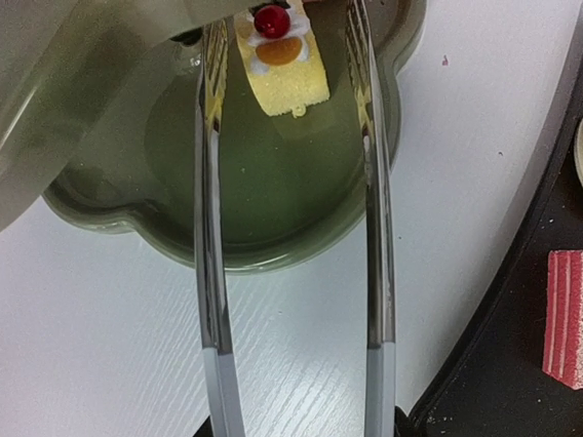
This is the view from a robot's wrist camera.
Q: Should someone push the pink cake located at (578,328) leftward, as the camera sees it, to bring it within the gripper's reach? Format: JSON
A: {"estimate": "yes"}
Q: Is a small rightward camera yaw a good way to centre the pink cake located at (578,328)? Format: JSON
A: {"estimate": "yes"}
